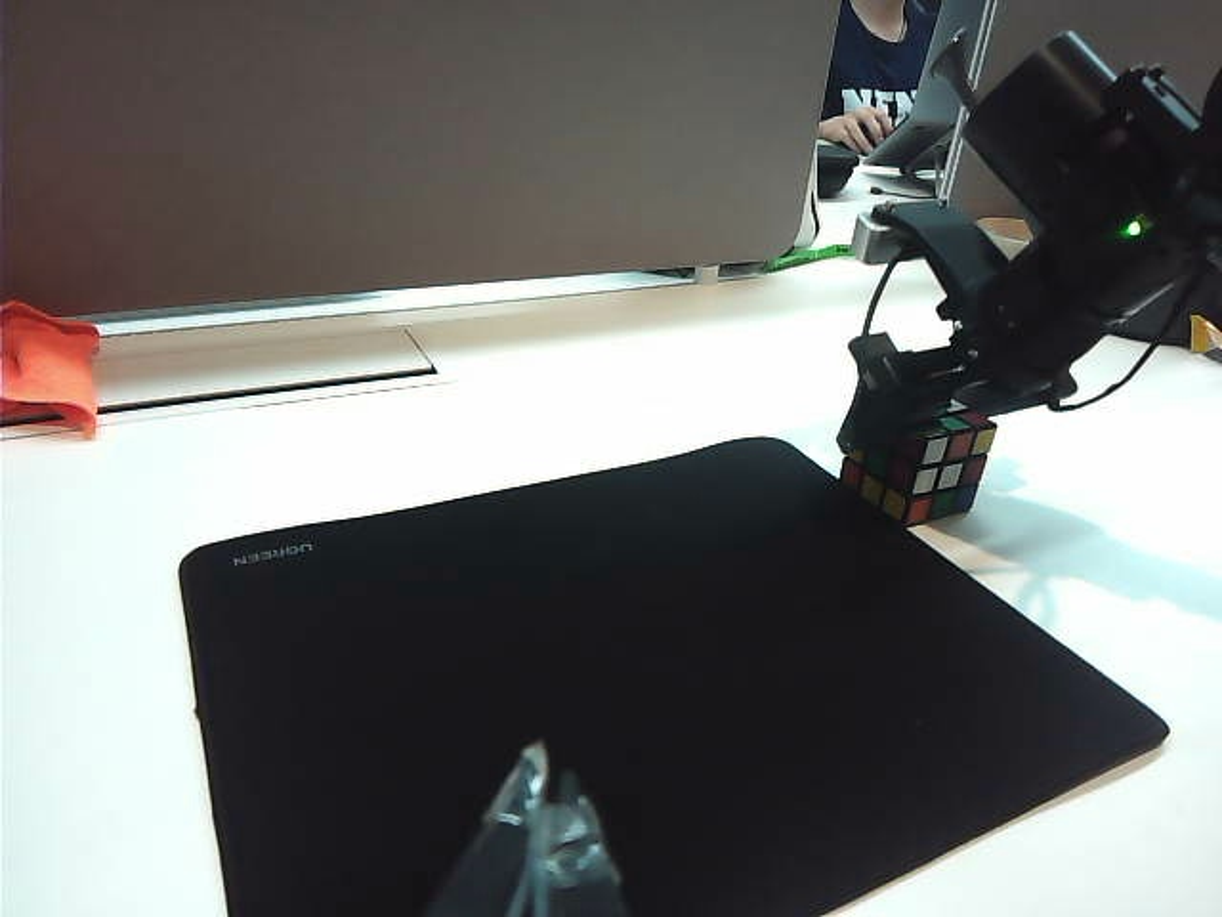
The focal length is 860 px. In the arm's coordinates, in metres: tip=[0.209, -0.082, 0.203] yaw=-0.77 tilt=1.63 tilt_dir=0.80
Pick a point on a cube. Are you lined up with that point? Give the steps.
Cube: pixel (921, 465)
Spot straight below the gripper: below the image
Offset right in the image: about 0.167 m
Offset up in the image: about 0.361 m
Image right, in the arm's axes = (cos(yaw), sin(yaw)) = (cos(-0.77), sin(-0.77)) = (0.718, -0.696)
Image up, in the arm's axes = (-sin(yaw), cos(yaw)) = (0.696, 0.718)
Move = offset right * image right + offset up * image up = 0.167 * (0.718, -0.696) + 0.361 * (0.696, 0.718) = (0.371, 0.143) m
New position = tip + move = (0.209, -0.082) + (0.371, 0.143) = (0.580, 0.061) m
Distance to move = sqrt(0.371^2 + 0.143^2) = 0.398 m
Lined up (within 0.02 m)? 0.398 >= 0.02, so no
